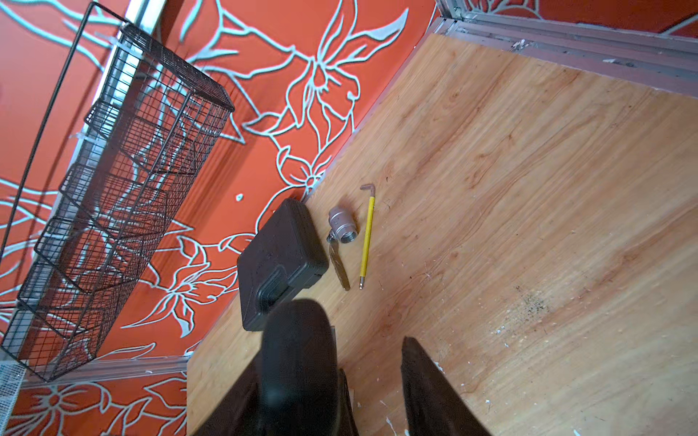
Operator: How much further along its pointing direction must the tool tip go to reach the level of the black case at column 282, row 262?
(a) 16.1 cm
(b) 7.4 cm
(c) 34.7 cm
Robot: c
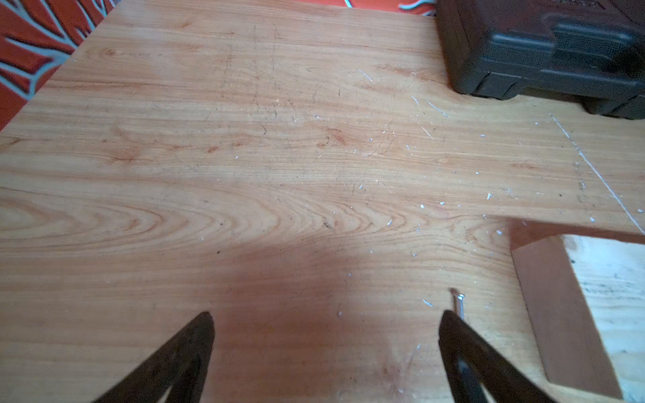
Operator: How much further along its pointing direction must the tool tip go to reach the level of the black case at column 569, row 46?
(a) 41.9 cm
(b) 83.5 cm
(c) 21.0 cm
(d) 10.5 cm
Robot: c
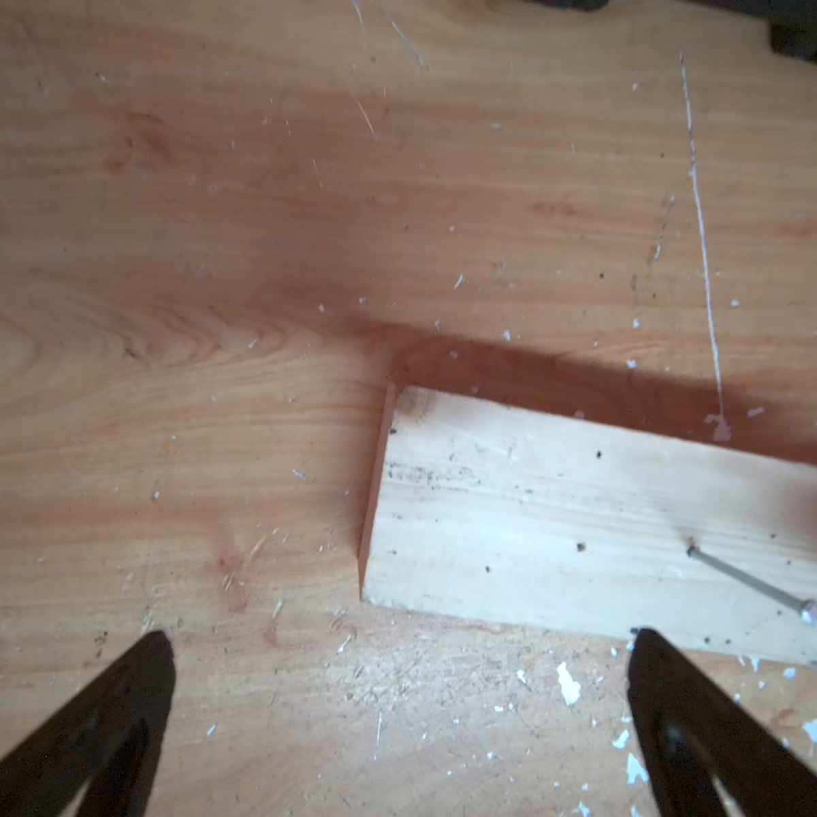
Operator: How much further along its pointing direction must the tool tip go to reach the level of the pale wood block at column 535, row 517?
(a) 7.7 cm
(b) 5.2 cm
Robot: a
